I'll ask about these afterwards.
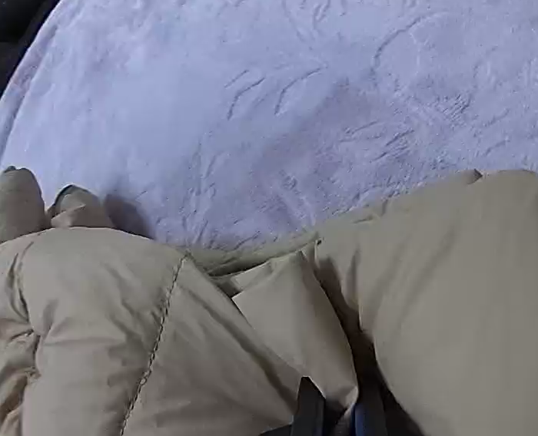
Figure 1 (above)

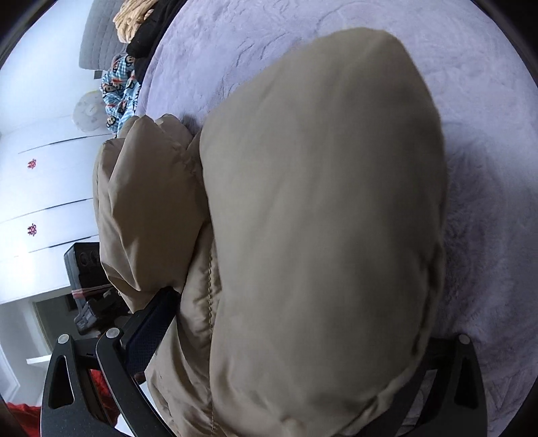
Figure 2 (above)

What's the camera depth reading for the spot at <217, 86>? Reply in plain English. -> The spot at <217, 86> is at a depth of 6.5 inches.
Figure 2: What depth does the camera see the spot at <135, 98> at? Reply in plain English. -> The spot at <135, 98> is at a depth of 18.9 inches.
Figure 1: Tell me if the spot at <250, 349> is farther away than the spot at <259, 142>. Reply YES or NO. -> NO.
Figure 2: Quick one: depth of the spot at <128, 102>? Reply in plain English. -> From where the picture was taken, the spot at <128, 102> is about 22.1 inches away.
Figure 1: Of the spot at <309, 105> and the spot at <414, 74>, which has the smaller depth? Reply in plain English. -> Out of the spot at <309, 105> and the spot at <414, 74>, closest to the camera is the spot at <414, 74>.
